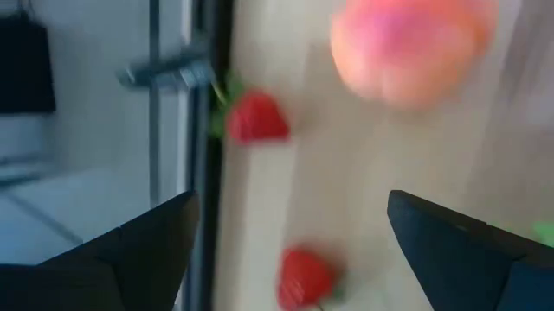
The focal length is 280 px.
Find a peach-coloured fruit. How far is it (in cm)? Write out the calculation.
Position in the image: (409, 43)
Opposite edges: (332, 54), (481, 54)
Size in pixels = 481 − 332 = 149 px
Real size ≈ 5.4 cm
Depth = focal length × real size ÷ size in pixels = 280 × 5.4 ÷ 149 = 10.1 cm
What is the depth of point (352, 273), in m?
0.166
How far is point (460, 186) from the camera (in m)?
0.131
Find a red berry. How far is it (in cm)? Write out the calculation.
Position in the image: (256, 123)
Opposite edges: (227, 119), (282, 113)
Size in pixels = √((282 − 227)² + (119 − 113)²) = 55 px
Real size ≈ 3.1 cm
Depth = focal length × real size ÷ size in pixels = 280 × 3.1 ÷ 55 = 15.8 cm
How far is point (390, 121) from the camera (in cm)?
14.2
